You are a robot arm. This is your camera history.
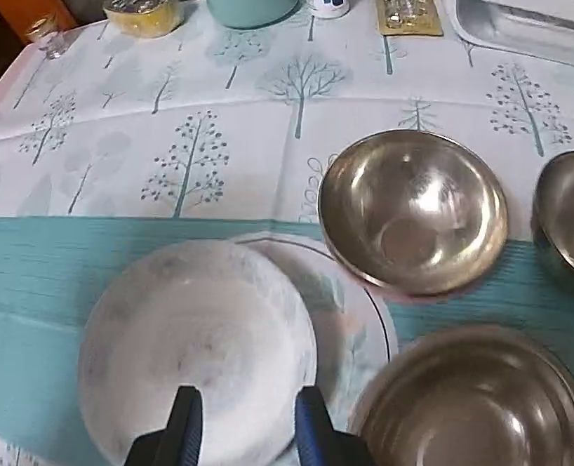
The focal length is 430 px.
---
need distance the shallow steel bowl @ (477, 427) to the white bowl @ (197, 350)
approximately 205 mm

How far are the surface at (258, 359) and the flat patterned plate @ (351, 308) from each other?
approximately 75 mm

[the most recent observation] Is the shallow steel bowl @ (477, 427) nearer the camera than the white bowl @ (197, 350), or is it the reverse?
the shallow steel bowl

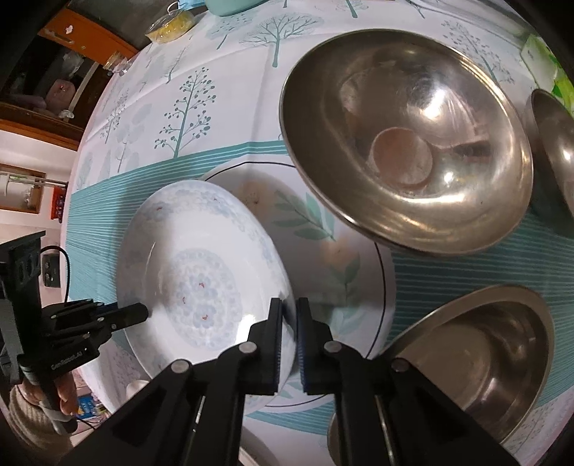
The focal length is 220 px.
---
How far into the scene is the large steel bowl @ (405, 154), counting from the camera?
approximately 99 mm

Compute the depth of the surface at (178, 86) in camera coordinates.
approximately 194 mm

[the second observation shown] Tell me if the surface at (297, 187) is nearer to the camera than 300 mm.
yep

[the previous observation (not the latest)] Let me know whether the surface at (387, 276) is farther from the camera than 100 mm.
yep

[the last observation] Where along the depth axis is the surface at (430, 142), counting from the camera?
approximately 92 mm

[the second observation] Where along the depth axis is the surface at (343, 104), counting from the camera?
approximately 87 mm

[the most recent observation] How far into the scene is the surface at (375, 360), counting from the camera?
approximately 70 mm

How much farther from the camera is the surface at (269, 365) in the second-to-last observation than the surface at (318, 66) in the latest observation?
211 mm

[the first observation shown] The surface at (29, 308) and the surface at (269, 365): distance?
approximately 241 mm

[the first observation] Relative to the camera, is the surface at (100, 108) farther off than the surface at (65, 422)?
yep

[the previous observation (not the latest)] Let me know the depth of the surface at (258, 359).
approximately 290 mm

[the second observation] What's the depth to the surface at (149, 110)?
approximately 209 mm

